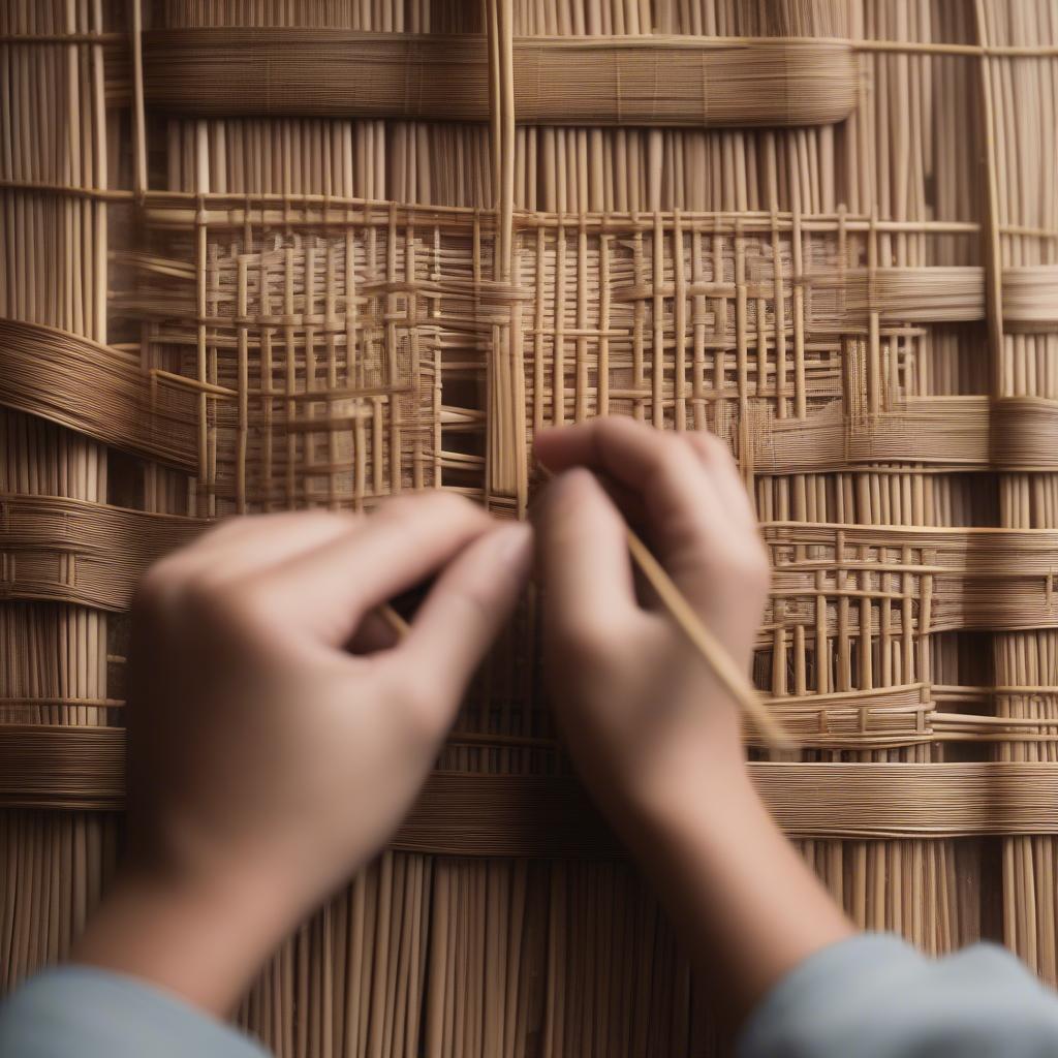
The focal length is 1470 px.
If I'm looking through this camera, how far away is the wooden strip bundle at (x=535, y=76), in cm? Just the number.
52.1
If I'm looking through this camera, how far away is point (x=576, y=121), in cm? Just the number.
52.5
If I'm looking through this camera, how far away is point (x=153, y=363), in cm? Just the number.
52.3
If I'm looking through this camera, how far away is point (x=753, y=860), in cm? Just the number.
44.2
If I'm looking through this camera, how far away is point (x=704, y=303), in cm? Just the number.
52.5
How far does the wooden strip bundle at (x=535, y=76) sit from point (x=704, y=303), in cm? Just the number.
10.0
Could you tell me how far apart point (x=753, y=860) and point (x=576, y=121) really are, in cm? Just the number.
26.3
